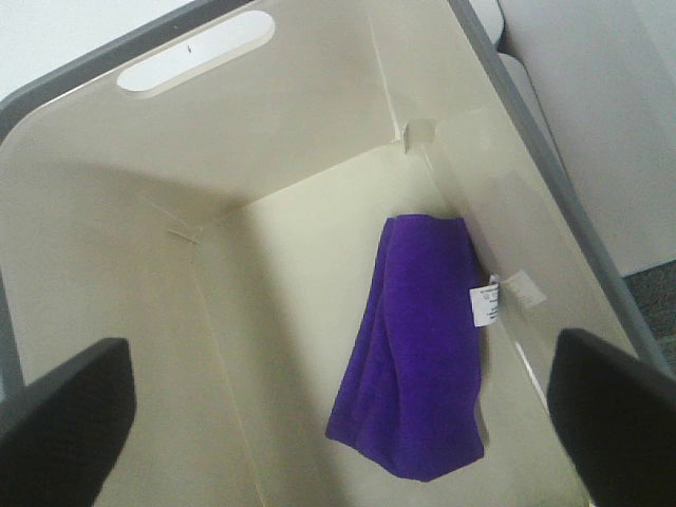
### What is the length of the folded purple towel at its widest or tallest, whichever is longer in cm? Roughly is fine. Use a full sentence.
In real life, the folded purple towel is about 17 cm long.

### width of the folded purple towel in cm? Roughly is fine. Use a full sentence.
In reality, the folded purple towel is 9 cm wide.

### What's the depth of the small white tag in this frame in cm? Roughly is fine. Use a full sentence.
The small white tag is at a depth of 36 cm.

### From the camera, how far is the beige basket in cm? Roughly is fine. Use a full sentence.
The depth of the beige basket is 36 cm.

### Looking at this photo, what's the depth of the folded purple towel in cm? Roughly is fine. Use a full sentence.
Seen from the camera, the folded purple towel lies at a depth of 35 cm.

